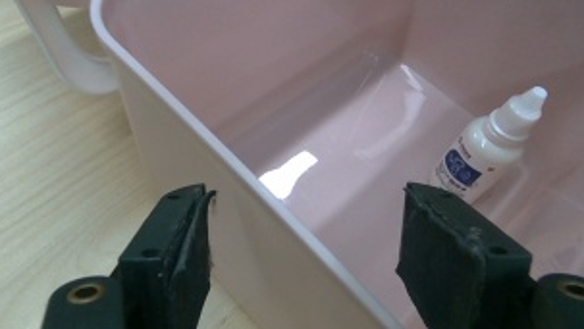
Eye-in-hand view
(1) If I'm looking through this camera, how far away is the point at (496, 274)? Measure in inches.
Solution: 2.7 in
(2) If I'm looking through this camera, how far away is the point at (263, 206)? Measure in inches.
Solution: 3.4 in
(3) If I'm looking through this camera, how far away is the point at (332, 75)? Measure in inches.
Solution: 11.6 in
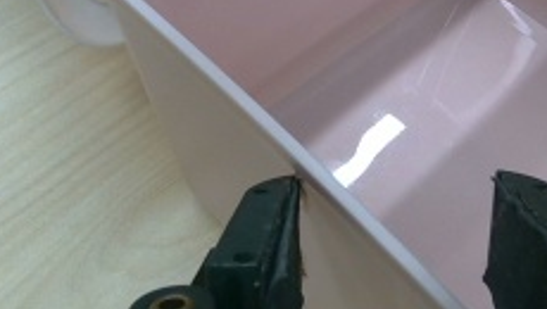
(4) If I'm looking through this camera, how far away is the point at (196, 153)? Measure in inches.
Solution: 6.9 in
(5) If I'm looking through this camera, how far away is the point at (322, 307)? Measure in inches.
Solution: 6.8 in
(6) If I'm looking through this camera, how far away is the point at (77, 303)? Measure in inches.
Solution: 8.3 in
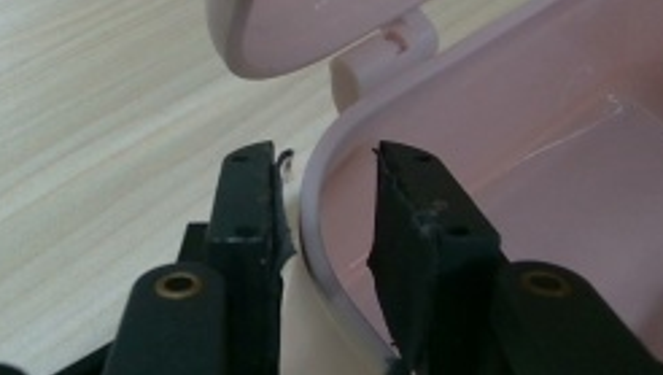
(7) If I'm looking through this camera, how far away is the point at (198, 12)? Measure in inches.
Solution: 10.5 in
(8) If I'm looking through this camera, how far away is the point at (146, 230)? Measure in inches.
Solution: 8.5 in
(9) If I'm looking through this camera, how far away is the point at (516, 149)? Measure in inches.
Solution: 9.6 in
